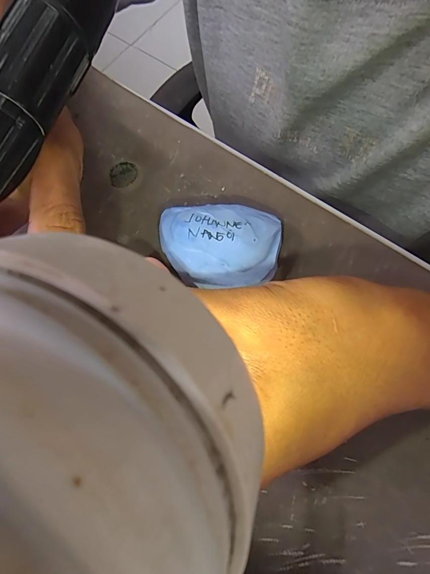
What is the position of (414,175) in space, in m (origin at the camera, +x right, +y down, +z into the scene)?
(0.116, -0.064, 0.188)

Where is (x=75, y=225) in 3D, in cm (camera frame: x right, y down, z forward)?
(-5.3, -2.3, 12.3)

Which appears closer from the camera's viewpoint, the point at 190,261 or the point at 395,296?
the point at 395,296

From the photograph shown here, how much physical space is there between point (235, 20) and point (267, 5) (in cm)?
2.9

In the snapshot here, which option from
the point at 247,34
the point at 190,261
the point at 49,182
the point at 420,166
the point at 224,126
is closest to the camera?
the point at 49,182

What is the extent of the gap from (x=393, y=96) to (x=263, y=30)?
9.0 cm

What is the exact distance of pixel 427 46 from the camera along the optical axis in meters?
0.14

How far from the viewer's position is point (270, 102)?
0.22 meters

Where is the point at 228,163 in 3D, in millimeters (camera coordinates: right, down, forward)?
(8, -78, 203)

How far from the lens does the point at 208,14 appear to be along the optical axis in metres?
0.22

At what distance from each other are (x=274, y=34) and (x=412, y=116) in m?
0.09

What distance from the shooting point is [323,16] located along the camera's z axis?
0.15 m

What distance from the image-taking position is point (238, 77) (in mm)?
238

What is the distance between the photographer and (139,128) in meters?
0.21

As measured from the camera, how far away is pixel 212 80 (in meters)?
0.26

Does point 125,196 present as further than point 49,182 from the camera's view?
Yes

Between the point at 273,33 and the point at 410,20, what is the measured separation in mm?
83

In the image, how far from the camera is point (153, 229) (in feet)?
0.63

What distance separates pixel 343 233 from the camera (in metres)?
0.19

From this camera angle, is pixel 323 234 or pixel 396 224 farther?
pixel 396 224

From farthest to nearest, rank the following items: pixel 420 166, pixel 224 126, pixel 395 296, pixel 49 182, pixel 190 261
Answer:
pixel 224 126, pixel 420 166, pixel 190 261, pixel 49 182, pixel 395 296

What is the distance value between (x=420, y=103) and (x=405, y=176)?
0.04 m

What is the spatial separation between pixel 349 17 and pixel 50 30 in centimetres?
13.1
